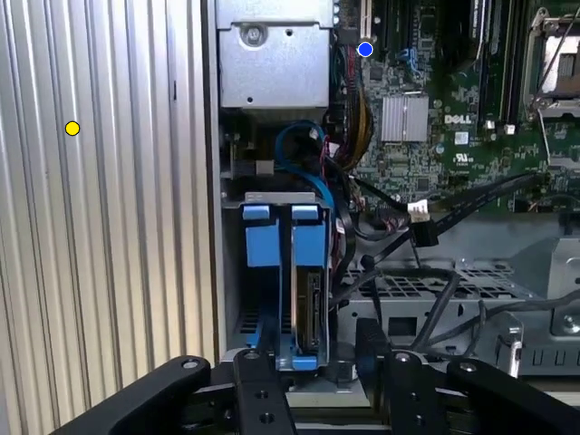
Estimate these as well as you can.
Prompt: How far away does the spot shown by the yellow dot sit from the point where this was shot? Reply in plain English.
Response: From the lens, the spot shown by the yellow dot is about 36.9 centimetres away.

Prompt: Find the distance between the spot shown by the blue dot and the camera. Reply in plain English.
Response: The camera sees the spot shown by the blue dot at a depth of 33.6 centimetres.

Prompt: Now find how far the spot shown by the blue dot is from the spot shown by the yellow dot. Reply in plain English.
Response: As the crow flies, the spot shown by the yellow dot to the spot shown by the blue dot is 30.7 centimetres.

